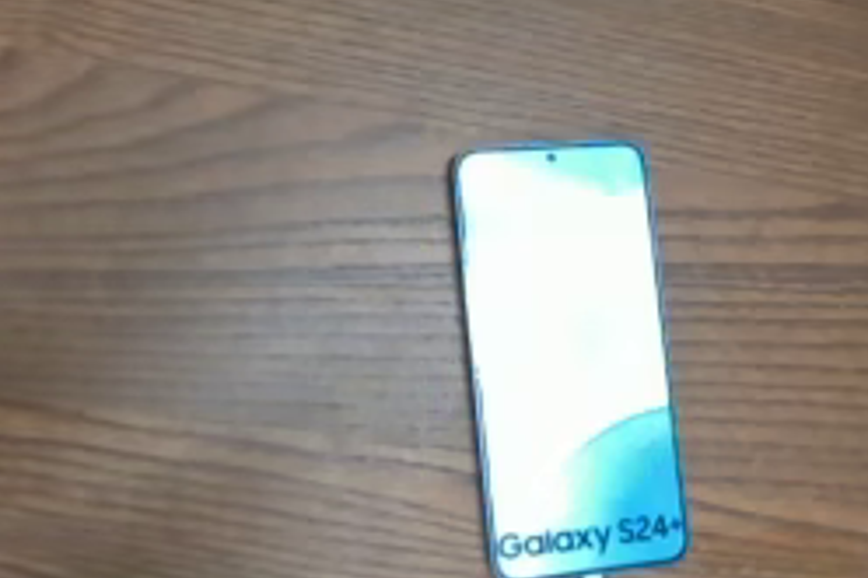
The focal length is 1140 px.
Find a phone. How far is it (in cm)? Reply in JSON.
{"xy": [554, 197], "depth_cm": 42.2}
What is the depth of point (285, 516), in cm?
39.7
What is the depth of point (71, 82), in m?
0.400
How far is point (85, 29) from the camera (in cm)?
40.3
